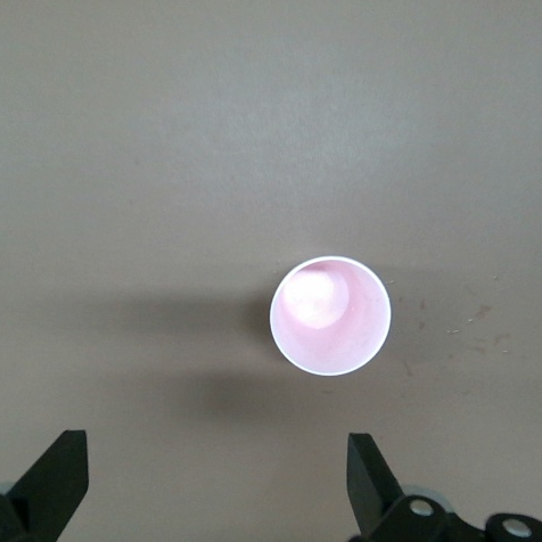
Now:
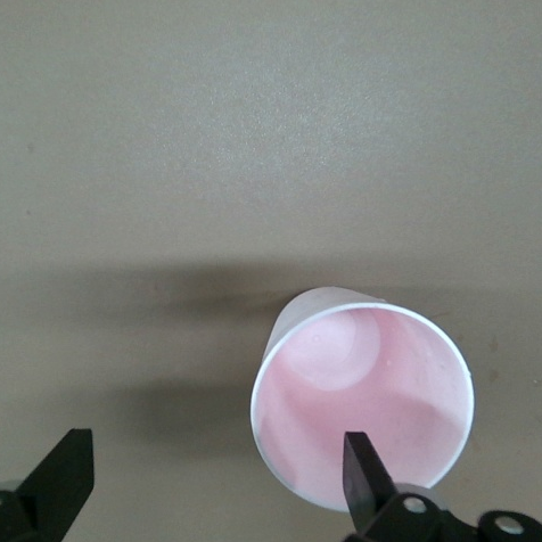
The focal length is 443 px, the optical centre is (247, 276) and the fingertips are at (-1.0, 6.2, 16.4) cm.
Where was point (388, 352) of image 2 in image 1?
[352, 302]
